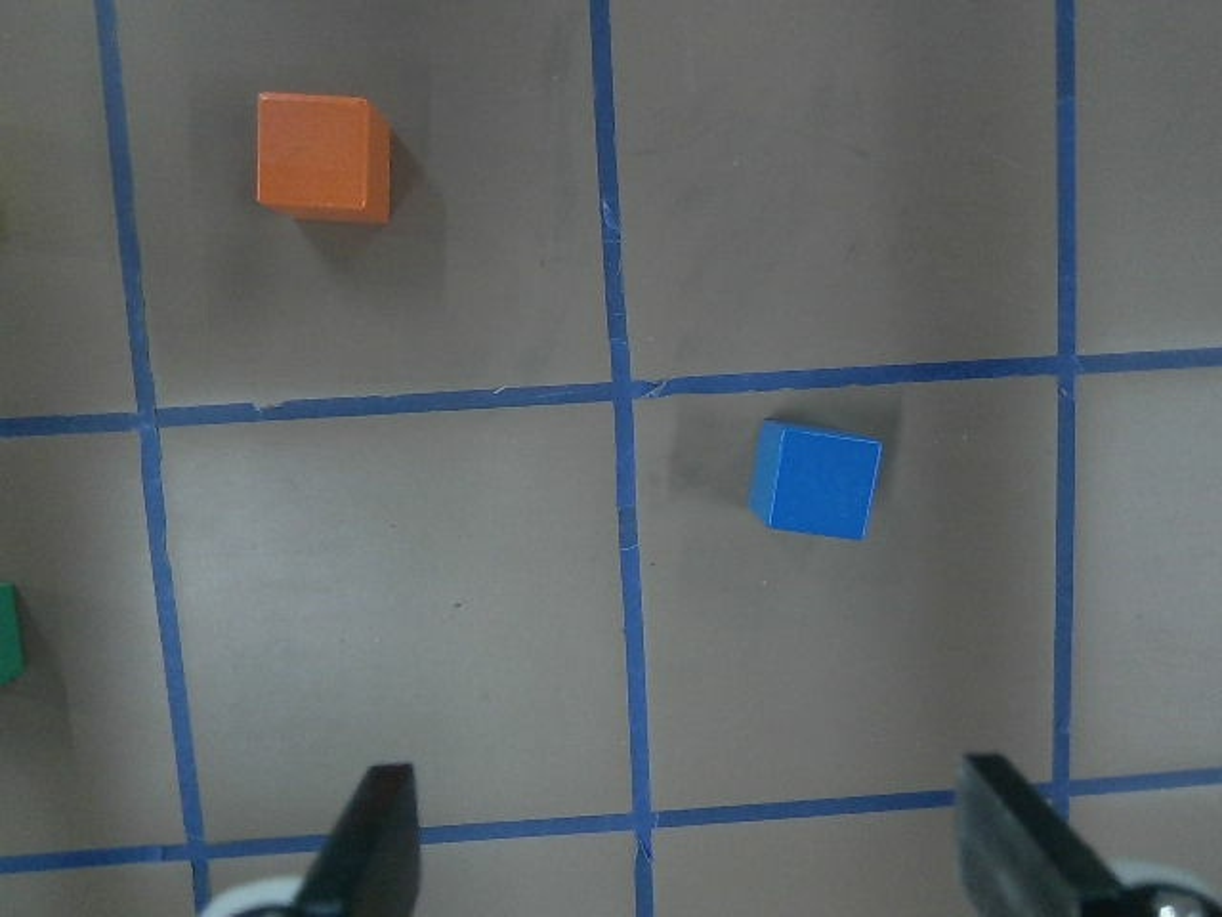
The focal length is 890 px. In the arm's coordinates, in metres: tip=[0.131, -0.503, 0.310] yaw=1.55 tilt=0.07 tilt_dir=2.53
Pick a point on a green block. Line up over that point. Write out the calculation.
Green block: at (10, 631)
Where the gripper would land: (618, 535)
Error right in the picture ≈ -0.315 m
Error up in the picture ≈ -0.042 m
Picture right, in the arm's axes = (cos(yaw), sin(yaw)) = (cos(1.55), sin(1.55)) = (0.021, 1.000)
Picture up, in the arm's axes = (-sin(yaw), cos(yaw)) = (-1.000, 0.021)
Move = error right * picture right + error up * picture up = -0.315 * (0.021, 1.000) + (-0.042) * (-1.000, 0.021) = (0.035, -0.316) m
Goal = tip + move = (0.131, -0.503) + (0.035, -0.316) = (0.166, -0.819) m
Length of the move = sqrt(0.035^2 + (-0.316)^2) = 0.318 m
Lined up before moving (within 0.02 m)? 0.318 >= 0.02, so no
